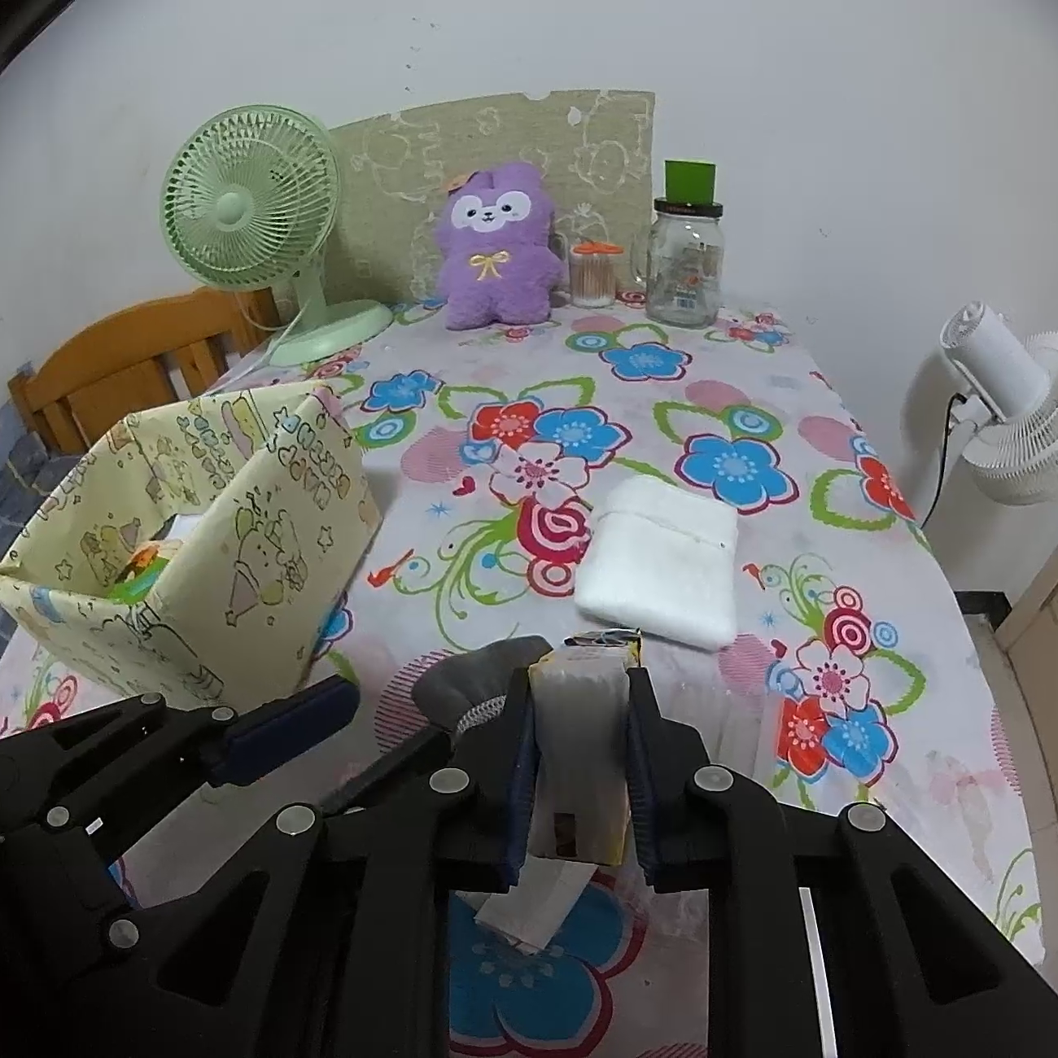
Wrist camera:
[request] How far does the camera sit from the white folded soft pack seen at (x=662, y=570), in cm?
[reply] About 22.2cm.
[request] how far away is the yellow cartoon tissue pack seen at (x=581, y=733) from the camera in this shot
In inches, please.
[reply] Close to 4.2in.
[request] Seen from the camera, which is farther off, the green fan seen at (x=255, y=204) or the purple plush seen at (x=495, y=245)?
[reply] The purple plush.
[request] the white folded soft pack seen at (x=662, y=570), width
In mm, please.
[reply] My estimate is 70mm.
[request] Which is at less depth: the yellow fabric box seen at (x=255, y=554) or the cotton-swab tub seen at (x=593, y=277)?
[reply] The yellow fabric box is closer to the camera.
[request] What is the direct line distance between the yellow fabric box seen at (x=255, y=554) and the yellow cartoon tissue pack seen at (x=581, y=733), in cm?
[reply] 15.2cm or so.
